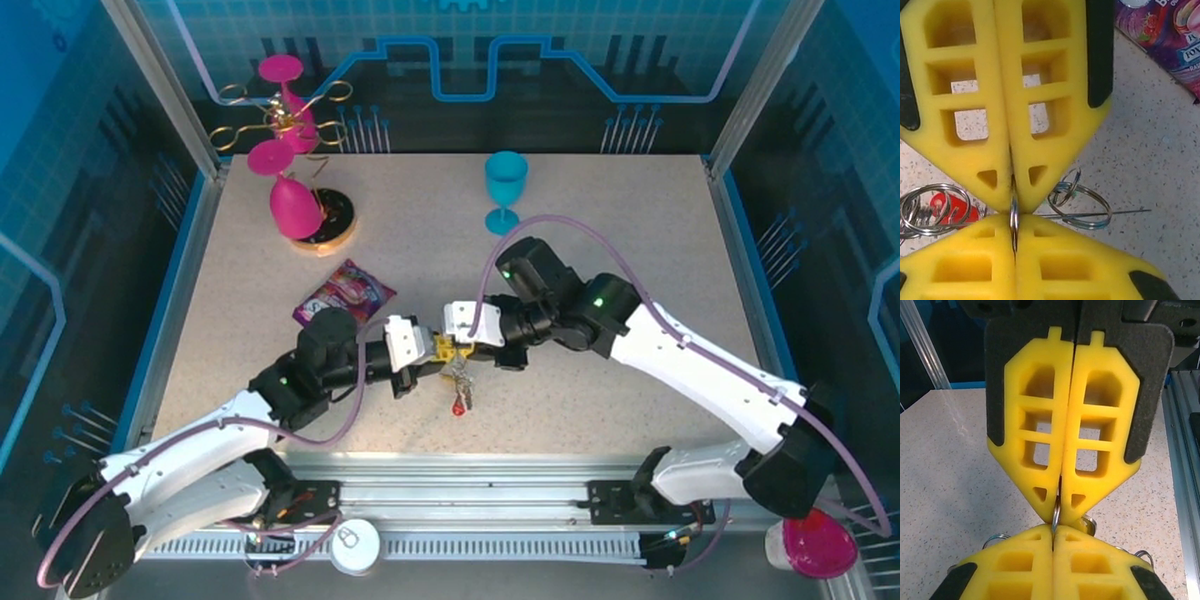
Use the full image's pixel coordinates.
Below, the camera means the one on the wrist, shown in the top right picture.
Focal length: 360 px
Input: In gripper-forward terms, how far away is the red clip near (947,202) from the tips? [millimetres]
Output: Something like 157 millimetres.
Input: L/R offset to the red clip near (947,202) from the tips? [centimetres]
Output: Around 5 centimetres left.
